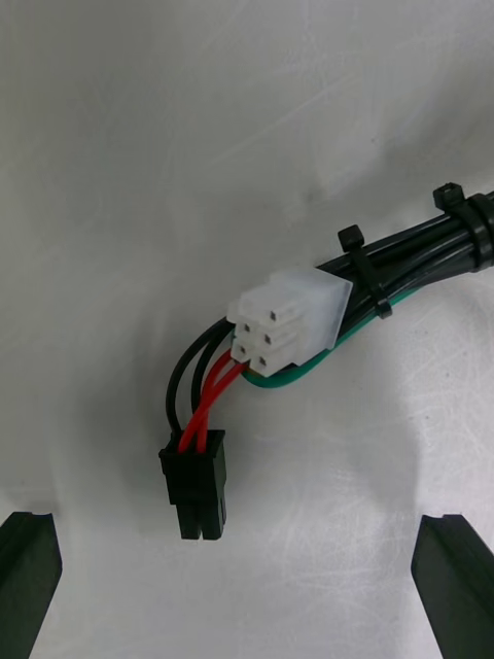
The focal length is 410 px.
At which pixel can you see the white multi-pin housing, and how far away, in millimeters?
287,320, 63 mm
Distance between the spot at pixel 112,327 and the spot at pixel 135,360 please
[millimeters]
10 mm
